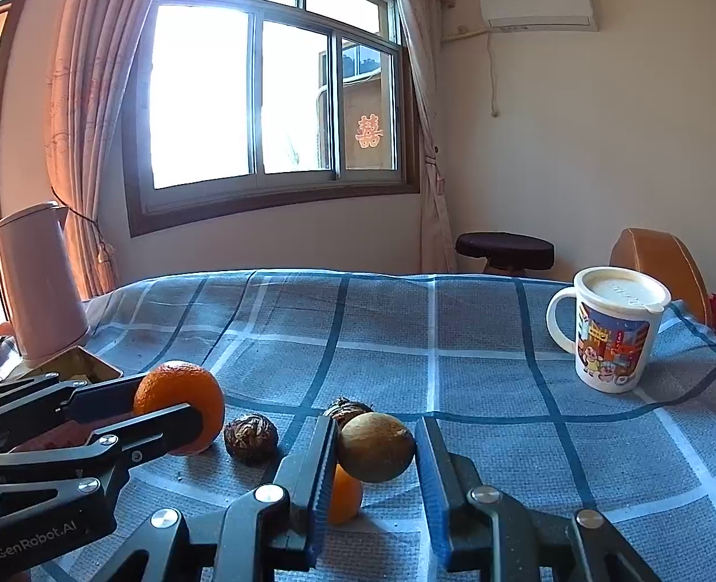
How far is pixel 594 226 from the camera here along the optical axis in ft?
6.17

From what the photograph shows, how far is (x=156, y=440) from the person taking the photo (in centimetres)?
11.2

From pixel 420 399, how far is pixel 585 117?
7.710 feet

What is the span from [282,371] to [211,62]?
1524mm

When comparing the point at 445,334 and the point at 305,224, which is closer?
the point at 445,334

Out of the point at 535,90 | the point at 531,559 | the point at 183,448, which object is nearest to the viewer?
the point at 531,559

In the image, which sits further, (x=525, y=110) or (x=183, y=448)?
(x=525, y=110)

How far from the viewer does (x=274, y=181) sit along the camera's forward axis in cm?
157.5

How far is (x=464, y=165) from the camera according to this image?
238.5 cm

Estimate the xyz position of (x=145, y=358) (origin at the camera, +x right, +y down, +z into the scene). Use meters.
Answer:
(-0.261, 0.074, 0.369)

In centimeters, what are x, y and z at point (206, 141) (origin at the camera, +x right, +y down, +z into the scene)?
(-64.4, -65.5, 131.5)

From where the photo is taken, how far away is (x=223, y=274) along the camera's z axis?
1.555ft

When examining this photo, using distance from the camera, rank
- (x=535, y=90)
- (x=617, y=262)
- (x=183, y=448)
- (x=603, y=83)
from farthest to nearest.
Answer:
(x=535, y=90) > (x=603, y=83) > (x=617, y=262) > (x=183, y=448)

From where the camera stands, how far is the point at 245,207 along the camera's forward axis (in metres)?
1.43

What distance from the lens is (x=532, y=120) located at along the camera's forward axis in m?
1.97

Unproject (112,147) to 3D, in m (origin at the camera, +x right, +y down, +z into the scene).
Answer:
(-0.846, -0.527, 0.927)

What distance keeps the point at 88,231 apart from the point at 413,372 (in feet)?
3.60

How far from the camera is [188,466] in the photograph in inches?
8.15

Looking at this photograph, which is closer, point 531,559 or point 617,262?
point 531,559

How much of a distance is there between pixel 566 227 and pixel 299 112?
1.77m

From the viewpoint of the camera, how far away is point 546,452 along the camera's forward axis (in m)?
0.20

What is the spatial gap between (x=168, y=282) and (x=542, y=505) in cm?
53.2

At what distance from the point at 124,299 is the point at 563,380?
1.996 feet
